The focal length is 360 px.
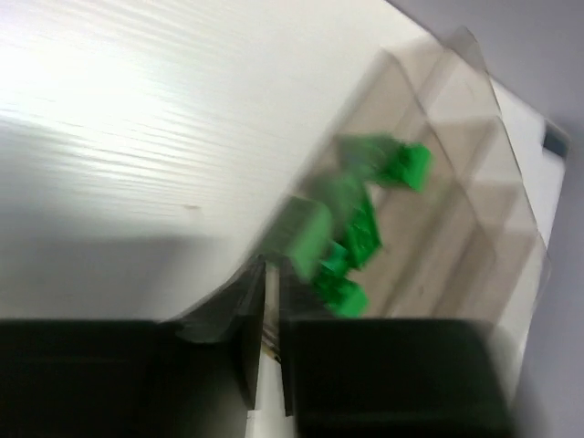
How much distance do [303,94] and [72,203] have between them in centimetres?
14.7

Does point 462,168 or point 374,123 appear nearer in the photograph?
point 374,123

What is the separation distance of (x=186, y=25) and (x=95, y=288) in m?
0.139

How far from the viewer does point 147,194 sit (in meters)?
0.182

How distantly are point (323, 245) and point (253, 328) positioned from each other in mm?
137

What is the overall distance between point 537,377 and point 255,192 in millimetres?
642

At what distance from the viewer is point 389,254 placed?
1.021 feet

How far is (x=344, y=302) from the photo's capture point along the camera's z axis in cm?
21.3

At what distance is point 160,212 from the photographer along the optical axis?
0.187m

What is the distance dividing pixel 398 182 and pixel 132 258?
0.598 ft

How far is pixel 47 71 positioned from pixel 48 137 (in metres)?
0.027

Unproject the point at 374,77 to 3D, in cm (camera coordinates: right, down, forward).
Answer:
(6.6, -10.8, 26.4)

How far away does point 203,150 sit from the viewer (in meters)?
0.196

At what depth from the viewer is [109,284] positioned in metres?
0.179

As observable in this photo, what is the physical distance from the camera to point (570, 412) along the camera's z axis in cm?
56.1

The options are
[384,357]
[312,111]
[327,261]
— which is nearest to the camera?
[384,357]

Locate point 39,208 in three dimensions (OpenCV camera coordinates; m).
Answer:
(-0.108, -0.006, 0.156)

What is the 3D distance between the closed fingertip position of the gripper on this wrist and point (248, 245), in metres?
0.076

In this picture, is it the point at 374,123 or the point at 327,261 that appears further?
the point at 374,123

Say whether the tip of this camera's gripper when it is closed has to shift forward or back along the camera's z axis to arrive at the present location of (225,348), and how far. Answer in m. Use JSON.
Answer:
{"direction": "back", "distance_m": 0.106}

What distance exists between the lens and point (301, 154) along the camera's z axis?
237 mm

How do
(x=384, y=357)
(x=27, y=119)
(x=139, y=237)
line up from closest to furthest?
1. (x=384, y=357)
2. (x=27, y=119)
3. (x=139, y=237)

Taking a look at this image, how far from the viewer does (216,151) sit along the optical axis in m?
0.201

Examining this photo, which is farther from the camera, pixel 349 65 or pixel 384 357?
pixel 349 65

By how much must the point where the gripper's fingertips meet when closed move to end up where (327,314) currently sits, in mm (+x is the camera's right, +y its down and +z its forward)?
(15, 5, -67)

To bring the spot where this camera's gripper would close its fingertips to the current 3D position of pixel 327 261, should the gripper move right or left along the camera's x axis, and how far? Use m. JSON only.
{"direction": "right", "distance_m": 0.030}

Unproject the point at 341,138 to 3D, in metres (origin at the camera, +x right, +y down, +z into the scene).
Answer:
(0.039, -0.059, 0.249)
